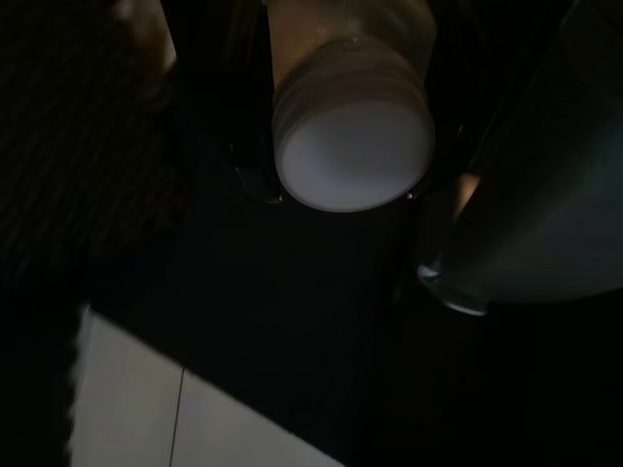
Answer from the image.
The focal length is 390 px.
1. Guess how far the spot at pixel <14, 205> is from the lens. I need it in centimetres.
That's 41.7 centimetres.
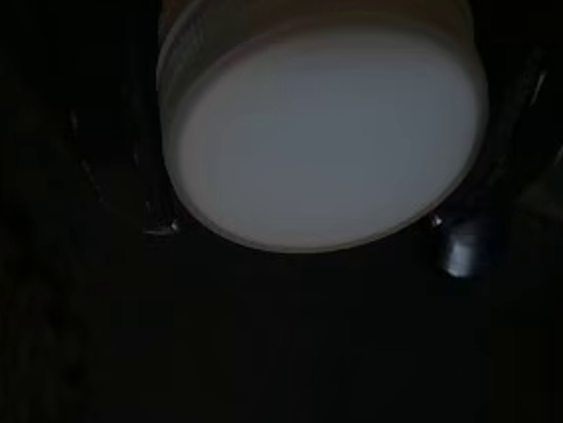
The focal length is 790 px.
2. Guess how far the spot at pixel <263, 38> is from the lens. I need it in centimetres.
That's 6.9 centimetres.
